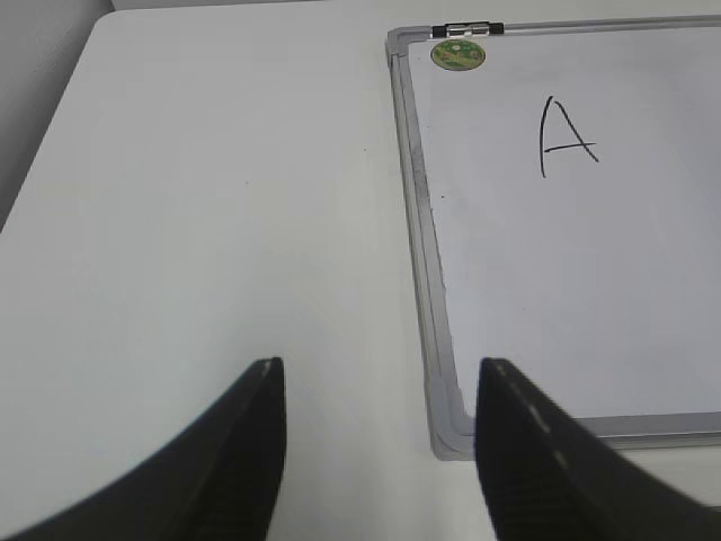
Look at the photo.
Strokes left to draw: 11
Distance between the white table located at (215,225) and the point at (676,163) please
14.9 in.

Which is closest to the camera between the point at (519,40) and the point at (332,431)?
The point at (332,431).

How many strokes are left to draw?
11 strokes.

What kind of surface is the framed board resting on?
A plain white tabletop.

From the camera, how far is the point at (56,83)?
23.3 in.

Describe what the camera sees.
A whiteboard with a grey frame lies on a plain white surface, with a black letter A drawn on it. A black and silver marker-like object and a small green oval sticker are near its top left corner. Two dark gripper fingers reach in from the bottom of the view.

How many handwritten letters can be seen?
There is one handwritten letter.

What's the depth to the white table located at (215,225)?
17.6 in.

